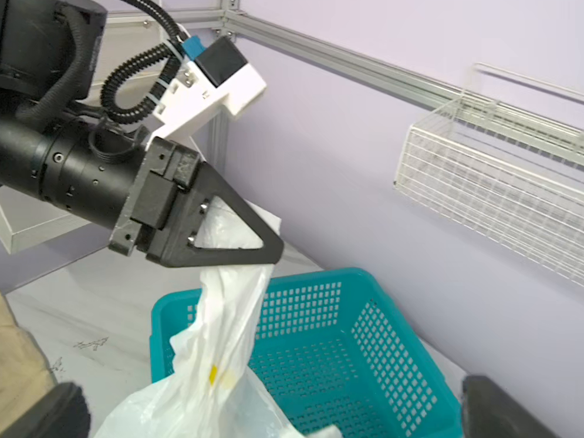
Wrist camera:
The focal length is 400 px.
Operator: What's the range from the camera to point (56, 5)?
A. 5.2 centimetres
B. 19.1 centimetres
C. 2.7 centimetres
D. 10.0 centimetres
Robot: B
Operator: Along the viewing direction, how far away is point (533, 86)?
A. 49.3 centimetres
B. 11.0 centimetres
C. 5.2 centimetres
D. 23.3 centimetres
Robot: A
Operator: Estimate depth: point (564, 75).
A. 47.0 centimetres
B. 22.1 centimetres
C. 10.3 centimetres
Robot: A
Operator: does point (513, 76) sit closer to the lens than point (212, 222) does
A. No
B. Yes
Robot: A
